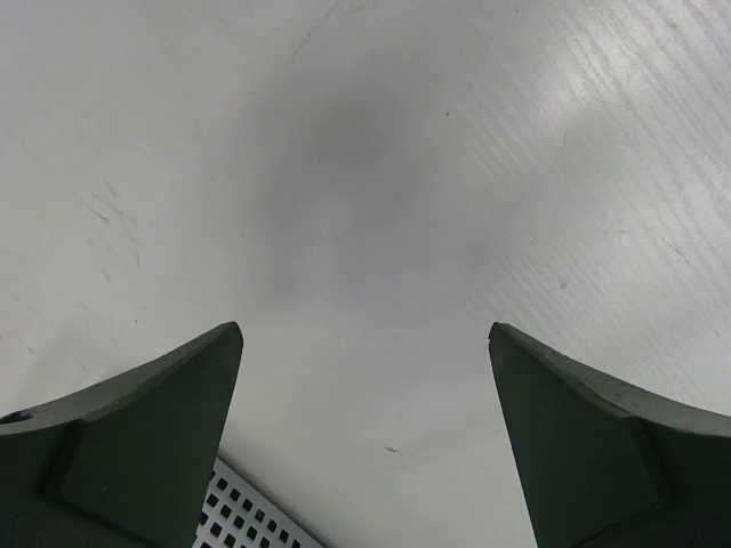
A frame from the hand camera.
> What's the camera depth reading for the spot at pixel (320, 111)?
18.0 centimeters, roughly.
> How far away from the viewer does the spot at pixel (163, 312) sit?
Close to 25.7 centimeters.
> How far away from the viewer does the spot at pixel (247, 242) sit?
Around 21.9 centimeters.
> Quick one: depth of the spot at pixel (393, 63)?
It's roughly 16.4 centimeters from the lens.
> dist the spot at pixel (247, 242) to the spot at pixel (338, 125)?
The distance is about 7.5 centimeters.
> How far would I have to move to get from the spot at pixel (320, 111) to the spot at pixel (394, 345) in a straight line?
Looks like 11.2 centimeters.
> Report the point-to-point distance between the spot at pixel (378, 337) and the spot at pixel (393, 63).
The distance is about 12.2 centimeters.
> Give me the range from the camera to the spot at pixel (394, 345).
The spot at pixel (394, 345) sits about 22.0 centimeters away.
